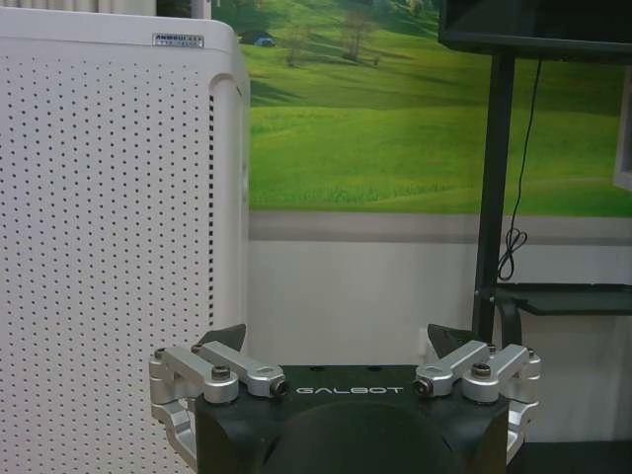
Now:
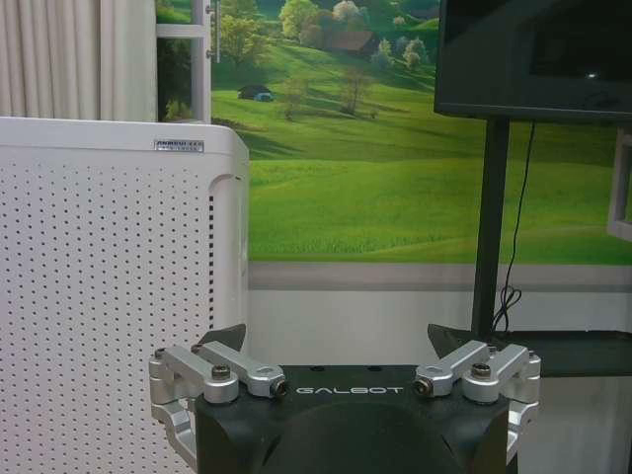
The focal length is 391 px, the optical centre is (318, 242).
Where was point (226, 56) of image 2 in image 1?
[227, 1]
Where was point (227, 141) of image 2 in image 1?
[227, 38]
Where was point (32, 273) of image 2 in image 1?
[25, 173]
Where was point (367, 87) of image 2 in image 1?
[370, 33]
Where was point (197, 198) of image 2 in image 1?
[197, 97]
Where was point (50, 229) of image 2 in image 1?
[45, 127]
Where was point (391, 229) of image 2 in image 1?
[394, 179]
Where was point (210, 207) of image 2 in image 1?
[211, 109]
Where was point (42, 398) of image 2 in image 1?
[37, 307]
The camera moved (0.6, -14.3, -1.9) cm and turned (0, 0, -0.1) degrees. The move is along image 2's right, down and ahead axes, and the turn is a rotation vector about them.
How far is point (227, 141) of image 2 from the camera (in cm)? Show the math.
Same point in image 1: (227, 38)
Lens distortion: small
Without the rotation = (227, 38) rotated by (0, 0, 0.1) degrees = (227, 38)
Parallax in y = 38 - 141 = -103 px
Pixels from centre = 38 - 242 = -204 px
Depth = (focal length * move down - pixels from centre * move ahead) / parallax = (391 * (-14.3) - (-204) * (-1.9)) / (-103) = (-5591.3 - 387.6) / (-103) = -5978.9 / (-103) = 58.0 cm
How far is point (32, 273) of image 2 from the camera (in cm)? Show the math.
Same point in image 1: (25, 173)
Lens distortion: small
Without the rotation = (25, 173) rotated by (0, 0, 0.1) degrees = (25, 172)
Parallax in y = 172 - 273 = -101 px
Pixels from centre = 172 - 242 = -70 px
Depth = (focal length * move down - pixels from centre * move ahead) / parallax = (391 * (-14.3) - (-70) * (-1.9)) / (-101) = (-5591.3 - 133) / (-101) = -5724.3 / (-101) = 56.7 cm
